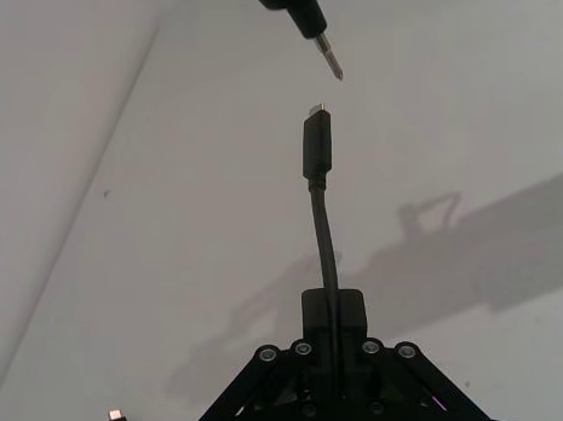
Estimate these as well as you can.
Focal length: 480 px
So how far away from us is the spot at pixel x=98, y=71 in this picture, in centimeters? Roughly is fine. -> 61 cm.
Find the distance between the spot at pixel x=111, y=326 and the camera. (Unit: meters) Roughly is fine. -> 0.38 m.
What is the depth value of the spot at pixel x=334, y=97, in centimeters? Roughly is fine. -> 43 cm.
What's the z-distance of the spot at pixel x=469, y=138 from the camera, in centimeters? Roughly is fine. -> 33 cm.
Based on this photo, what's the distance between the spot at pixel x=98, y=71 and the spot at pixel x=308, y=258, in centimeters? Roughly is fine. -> 42 cm.
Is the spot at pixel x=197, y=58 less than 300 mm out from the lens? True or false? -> False.
